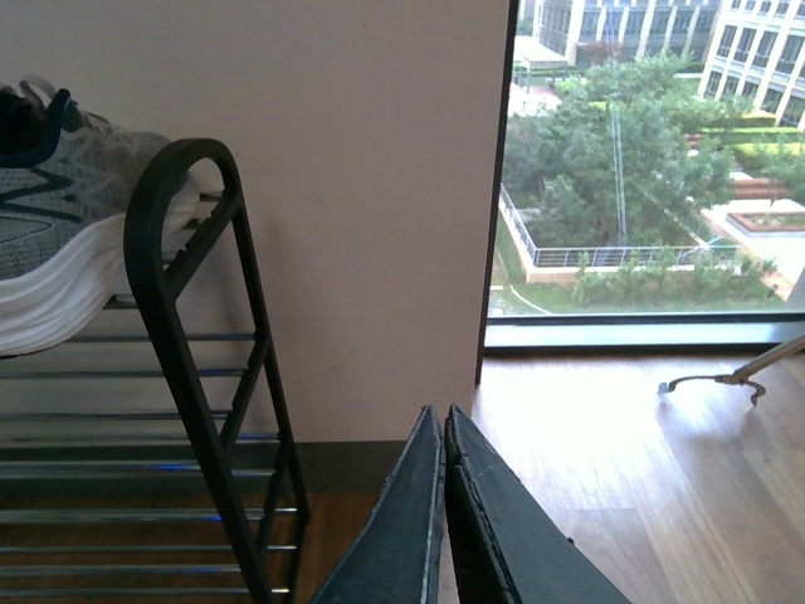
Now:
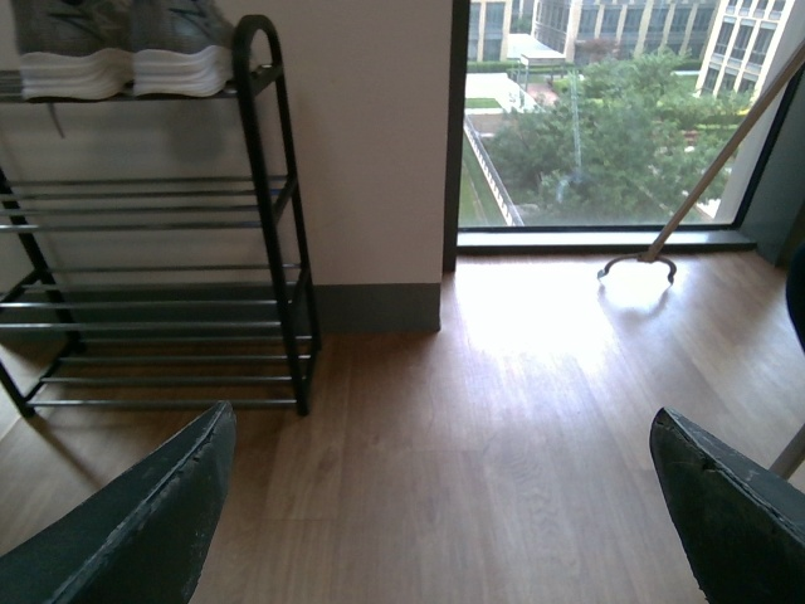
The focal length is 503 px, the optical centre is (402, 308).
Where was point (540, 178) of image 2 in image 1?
[542, 182]
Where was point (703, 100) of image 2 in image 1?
[707, 103]
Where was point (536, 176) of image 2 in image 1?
[538, 181]
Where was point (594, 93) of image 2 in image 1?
[596, 97]
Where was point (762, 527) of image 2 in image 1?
on the gripper
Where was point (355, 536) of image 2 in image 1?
hidden
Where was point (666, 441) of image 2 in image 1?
on the gripper
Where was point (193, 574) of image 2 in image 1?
on the gripper
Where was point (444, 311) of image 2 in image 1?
hidden
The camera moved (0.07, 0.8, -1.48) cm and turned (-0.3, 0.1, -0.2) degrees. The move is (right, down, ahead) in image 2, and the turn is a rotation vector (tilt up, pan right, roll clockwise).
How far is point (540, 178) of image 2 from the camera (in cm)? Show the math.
In image 1: (542, 182)
Lens distortion: small
Corrected for the turn = (542, 182) rotated by (0.3, -0.1, 0.2) degrees = (542, 180)
Disparity in x = 542 - 540 = 2 px, too small to triangulate
Depth by eye ≈ 135.9 cm
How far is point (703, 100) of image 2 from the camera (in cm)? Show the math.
In image 1: (707, 103)
Lens distortion: small
Corrected for the turn = (707, 103) rotated by (0.3, -0.1, 0.2) degrees = (707, 101)
Disparity in x = 707 - 703 = 4 px, too small to triangulate
Depth by eye ≈ 127.7 cm
